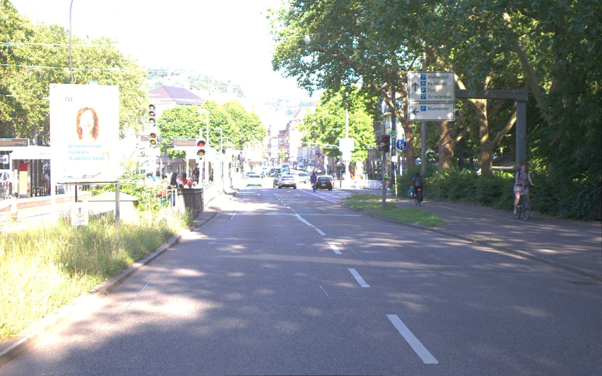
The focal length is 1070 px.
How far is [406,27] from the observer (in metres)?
32.2

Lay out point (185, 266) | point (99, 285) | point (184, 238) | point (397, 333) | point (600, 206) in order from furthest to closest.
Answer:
point (600, 206), point (184, 238), point (185, 266), point (99, 285), point (397, 333)

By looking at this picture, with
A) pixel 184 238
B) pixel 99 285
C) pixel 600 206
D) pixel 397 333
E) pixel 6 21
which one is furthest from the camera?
pixel 6 21

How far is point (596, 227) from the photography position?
28.0 m

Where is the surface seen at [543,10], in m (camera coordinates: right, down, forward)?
(6.79, -4.80, 29.83)

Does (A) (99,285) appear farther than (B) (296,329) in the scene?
Yes

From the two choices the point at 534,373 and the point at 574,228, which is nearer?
the point at 534,373

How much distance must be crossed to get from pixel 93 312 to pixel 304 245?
35.8 feet

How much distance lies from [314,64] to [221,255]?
44.7 meters

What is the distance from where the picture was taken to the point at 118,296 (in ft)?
44.0

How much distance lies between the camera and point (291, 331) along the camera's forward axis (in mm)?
10526

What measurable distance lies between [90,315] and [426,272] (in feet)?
23.1

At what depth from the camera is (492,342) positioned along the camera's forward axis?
9.80 m

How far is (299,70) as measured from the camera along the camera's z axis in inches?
2471

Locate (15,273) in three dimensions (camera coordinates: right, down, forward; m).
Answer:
(-3.20, 1.00, 12.10)

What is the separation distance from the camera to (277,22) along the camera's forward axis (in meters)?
73.3

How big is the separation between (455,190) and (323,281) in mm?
40107

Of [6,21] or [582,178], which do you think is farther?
[6,21]

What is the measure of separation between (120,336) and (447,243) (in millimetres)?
14416

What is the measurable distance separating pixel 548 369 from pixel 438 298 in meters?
4.82

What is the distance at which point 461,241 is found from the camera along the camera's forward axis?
81.5 feet

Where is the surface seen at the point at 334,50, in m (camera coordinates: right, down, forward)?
(2.06, -7.63, 61.86)

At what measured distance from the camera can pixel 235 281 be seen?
15367 millimetres
